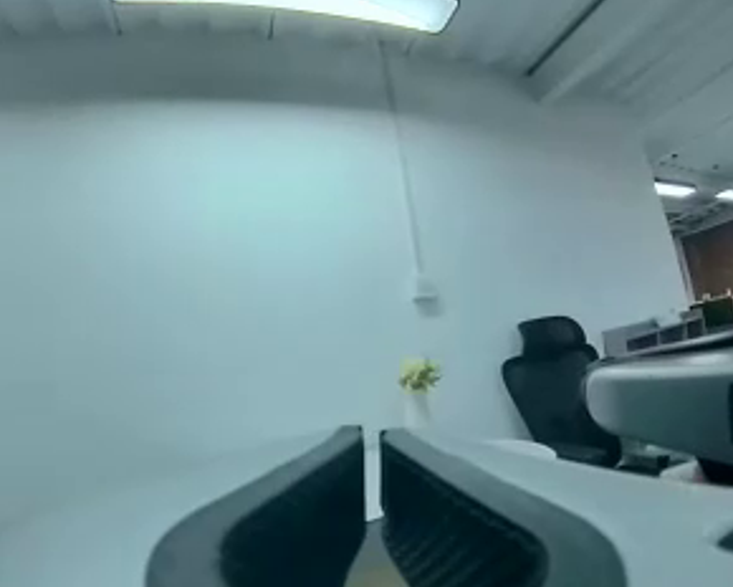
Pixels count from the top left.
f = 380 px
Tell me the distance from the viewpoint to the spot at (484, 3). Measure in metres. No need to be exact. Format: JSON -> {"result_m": 1.5}
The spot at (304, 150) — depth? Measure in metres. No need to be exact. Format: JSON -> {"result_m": 1.5}
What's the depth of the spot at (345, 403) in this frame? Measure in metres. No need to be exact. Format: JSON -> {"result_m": 1.4}
